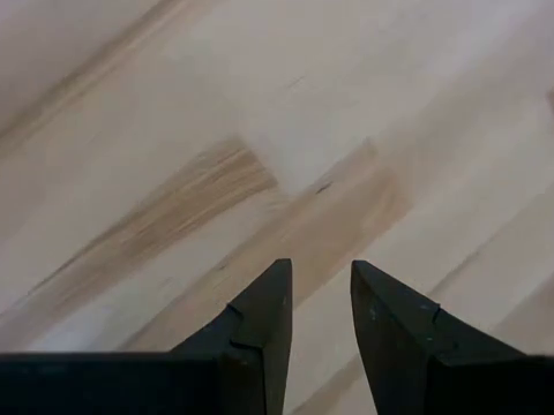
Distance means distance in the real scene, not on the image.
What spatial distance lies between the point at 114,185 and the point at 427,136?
148mm

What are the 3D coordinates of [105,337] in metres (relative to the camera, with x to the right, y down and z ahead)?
(-0.078, 0.059, 0.171)

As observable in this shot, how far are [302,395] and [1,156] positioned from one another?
0.177 m

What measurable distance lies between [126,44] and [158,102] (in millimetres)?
26

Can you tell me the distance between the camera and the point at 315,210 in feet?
0.589

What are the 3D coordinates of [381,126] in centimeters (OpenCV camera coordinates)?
(5.1, -3.9, 17.9)

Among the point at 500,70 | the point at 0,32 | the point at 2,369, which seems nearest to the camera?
the point at 2,369

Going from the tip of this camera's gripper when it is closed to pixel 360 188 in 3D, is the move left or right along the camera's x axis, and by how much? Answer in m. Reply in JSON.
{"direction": "right", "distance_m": 0.027}

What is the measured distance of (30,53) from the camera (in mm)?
150

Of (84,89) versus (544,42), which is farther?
(544,42)

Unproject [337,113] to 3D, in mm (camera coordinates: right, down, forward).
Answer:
(29, -44, 174)

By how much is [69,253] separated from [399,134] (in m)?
0.161

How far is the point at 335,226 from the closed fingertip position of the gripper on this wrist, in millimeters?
76

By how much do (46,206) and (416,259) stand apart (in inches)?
6.89

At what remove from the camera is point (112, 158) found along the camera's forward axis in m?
0.161

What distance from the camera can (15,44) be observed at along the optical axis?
148 mm

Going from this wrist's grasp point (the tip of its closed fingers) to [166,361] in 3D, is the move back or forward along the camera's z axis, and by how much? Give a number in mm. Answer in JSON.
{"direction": "back", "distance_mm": 74}

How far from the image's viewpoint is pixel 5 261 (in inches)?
6.27

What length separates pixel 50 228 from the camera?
6.32 inches

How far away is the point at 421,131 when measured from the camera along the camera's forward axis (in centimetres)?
18.3

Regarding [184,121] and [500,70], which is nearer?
[184,121]

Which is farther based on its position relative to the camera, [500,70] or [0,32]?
[500,70]

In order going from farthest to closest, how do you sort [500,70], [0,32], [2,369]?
[500,70]
[0,32]
[2,369]

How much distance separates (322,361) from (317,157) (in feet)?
0.345

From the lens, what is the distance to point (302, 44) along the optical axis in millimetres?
167

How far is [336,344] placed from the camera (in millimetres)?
192

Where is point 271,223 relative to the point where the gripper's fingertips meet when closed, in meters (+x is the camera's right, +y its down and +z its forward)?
(-0.016, -0.013, 0.068)
